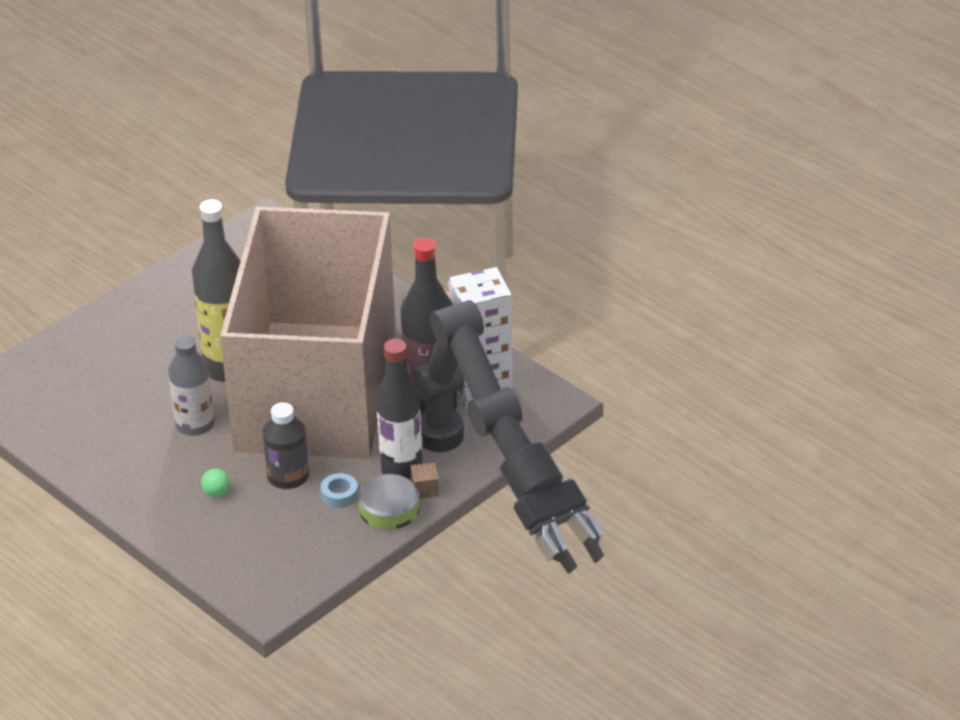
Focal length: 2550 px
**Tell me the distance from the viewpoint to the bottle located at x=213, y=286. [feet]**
12.2

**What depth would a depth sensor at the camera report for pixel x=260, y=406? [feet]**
12.0

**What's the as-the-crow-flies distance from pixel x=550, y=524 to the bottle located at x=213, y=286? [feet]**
2.2

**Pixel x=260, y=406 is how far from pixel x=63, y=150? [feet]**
7.6

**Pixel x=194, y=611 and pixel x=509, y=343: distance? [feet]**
4.0

